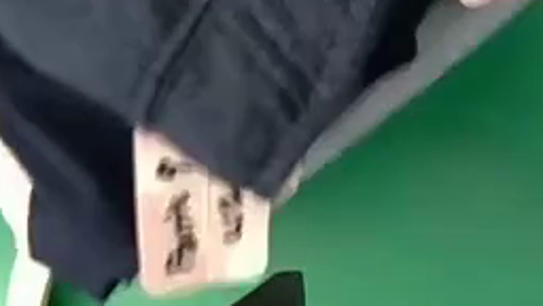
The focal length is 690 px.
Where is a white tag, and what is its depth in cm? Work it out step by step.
Position in the image: (202, 222)
Endpoints: (136, 215), (269, 209)
Span in the image = sqrt((269 - 136)**2 + (215 - 209)**2) = 133 px
Actual span ~ 3.6 cm
Depth = focal length * actual span / span in the image = 690 * 3.6 / 133 = 18.7 cm
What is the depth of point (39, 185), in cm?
19.3
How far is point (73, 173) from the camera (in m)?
0.180
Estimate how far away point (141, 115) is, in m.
0.150
